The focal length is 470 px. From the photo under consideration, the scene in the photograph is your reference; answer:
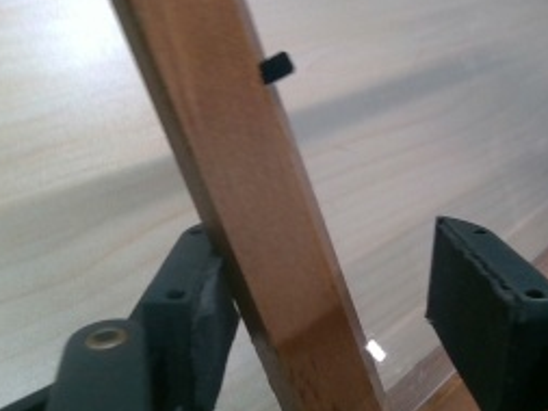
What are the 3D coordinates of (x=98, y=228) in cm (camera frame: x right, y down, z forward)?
(-6.3, 0.8, 17.2)

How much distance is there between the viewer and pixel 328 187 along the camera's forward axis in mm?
215

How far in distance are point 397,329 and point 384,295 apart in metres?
0.015

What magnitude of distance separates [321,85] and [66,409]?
22.5cm

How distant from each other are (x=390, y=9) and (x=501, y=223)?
0.171 meters

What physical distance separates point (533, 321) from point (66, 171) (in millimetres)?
167

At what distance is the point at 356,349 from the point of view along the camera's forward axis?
89 millimetres

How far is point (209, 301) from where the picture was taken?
0.250 feet

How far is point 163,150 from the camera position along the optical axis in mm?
200

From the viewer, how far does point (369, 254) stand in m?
0.200

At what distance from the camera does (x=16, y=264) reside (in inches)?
6.14

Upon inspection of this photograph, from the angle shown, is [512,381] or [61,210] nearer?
[512,381]

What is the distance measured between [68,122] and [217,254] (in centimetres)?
14.1

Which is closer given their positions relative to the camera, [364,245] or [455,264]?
[455,264]

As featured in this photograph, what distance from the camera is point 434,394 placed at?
104mm

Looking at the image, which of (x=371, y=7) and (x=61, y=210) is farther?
(x=371, y=7)

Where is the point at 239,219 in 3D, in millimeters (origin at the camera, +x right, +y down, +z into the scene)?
(-6, 2, 78)

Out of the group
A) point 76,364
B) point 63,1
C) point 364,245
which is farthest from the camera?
point 63,1

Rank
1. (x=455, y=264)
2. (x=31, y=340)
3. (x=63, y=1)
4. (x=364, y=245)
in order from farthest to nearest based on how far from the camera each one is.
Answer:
(x=63, y=1) → (x=364, y=245) → (x=31, y=340) → (x=455, y=264)

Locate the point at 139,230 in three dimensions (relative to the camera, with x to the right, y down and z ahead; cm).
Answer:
(-5.0, 0.9, 17.6)

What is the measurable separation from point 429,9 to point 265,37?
14.5 cm

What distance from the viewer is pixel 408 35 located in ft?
1.015

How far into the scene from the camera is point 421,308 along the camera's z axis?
0.192 metres
